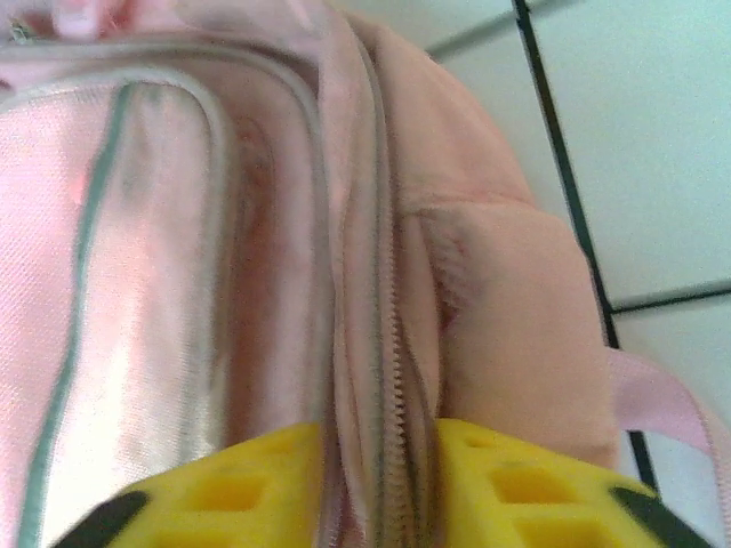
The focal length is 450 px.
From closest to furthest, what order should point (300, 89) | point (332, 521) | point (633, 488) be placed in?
point (633, 488) < point (332, 521) < point (300, 89)

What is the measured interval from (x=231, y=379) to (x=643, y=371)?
0.111m

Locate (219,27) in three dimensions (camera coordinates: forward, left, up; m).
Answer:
(0.139, 0.045, 0.078)

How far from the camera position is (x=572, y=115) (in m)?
0.140

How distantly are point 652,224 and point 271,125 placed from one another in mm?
112

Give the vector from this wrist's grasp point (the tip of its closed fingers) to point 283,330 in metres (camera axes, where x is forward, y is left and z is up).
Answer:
(0.017, 0.022, 0.022)

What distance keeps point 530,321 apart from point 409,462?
1.49 inches

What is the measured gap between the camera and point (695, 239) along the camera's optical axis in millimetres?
124

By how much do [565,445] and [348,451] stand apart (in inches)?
1.73

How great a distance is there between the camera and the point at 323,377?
3.94 inches

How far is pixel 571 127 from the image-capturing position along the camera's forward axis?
0.140m

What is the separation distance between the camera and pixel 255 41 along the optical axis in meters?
0.133

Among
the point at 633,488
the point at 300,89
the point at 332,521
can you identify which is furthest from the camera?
the point at 300,89

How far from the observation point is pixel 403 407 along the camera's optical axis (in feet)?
0.285

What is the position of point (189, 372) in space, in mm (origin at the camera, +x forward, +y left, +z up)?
(114, 45, -24)

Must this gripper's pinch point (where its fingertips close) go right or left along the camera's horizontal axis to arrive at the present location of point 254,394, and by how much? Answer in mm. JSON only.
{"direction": "left", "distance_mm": 29}

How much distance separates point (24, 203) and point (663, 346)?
8.12 inches

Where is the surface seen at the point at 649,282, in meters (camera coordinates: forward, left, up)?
(0.128, -0.081, -0.001)

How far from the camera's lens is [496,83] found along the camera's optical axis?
0.151 metres

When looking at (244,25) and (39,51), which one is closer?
(244,25)

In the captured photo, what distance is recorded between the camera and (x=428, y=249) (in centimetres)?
10.1

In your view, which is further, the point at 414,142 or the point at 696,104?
the point at 696,104

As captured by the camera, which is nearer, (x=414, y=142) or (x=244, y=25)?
(x=414, y=142)

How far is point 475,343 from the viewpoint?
9.4 cm

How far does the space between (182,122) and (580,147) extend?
120mm

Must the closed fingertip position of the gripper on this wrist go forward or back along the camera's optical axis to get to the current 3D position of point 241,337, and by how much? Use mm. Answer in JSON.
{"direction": "forward", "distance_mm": 23}

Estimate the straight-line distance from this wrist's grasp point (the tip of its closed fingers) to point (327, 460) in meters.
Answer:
0.012
